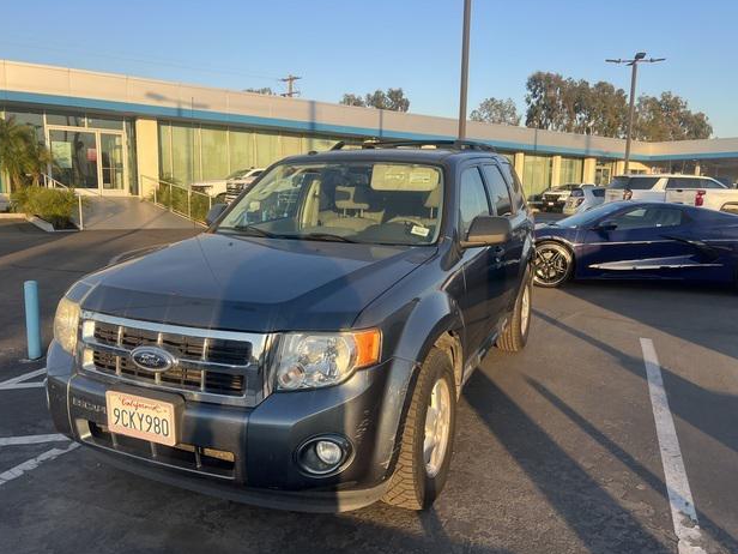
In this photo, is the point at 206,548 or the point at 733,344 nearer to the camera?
the point at 206,548

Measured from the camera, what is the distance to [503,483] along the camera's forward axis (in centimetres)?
350

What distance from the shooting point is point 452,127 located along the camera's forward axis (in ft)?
116

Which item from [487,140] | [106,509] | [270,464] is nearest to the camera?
[270,464]

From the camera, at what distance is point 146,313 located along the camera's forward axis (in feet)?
9.05

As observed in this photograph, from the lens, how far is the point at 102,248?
43.7ft

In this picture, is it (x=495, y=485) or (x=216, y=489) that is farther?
(x=495, y=485)

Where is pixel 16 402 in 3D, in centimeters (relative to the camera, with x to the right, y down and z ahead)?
(-262, 93, 462)

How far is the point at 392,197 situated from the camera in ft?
13.6

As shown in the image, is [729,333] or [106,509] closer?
[106,509]

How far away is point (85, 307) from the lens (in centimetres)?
296

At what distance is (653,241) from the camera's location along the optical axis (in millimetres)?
9476

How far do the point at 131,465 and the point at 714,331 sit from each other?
266 inches

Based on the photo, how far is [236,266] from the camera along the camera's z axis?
3183 mm

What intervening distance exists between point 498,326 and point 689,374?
1.99m

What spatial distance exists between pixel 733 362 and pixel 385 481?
187 inches

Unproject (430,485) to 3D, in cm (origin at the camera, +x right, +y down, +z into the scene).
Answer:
(31, 105, 312)

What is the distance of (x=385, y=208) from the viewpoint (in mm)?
4099

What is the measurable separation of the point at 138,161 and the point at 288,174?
2209 centimetres

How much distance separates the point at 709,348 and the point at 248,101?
23.5 metres

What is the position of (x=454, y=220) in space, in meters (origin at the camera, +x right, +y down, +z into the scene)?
(0.54, -0.36, 3.92)

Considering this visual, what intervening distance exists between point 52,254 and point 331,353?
11342mm

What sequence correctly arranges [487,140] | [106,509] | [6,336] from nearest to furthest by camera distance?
[106,509]
[6,336]
[487,140]
